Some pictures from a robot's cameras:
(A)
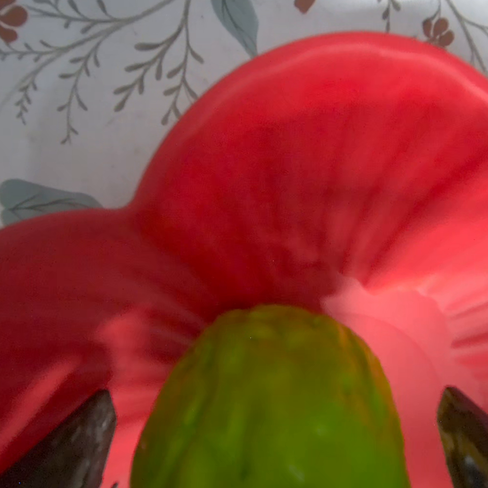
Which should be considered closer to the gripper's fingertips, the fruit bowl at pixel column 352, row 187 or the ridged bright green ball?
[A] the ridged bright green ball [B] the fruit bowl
[A]
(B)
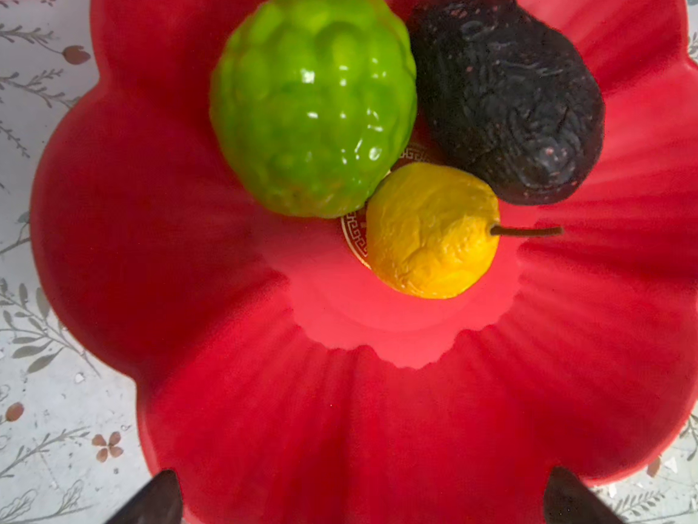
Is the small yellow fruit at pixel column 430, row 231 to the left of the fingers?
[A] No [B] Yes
[A]
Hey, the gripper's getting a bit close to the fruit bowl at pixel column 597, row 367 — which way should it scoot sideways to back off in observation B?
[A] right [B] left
[B]
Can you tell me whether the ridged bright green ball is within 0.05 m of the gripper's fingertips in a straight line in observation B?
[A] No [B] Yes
[A]
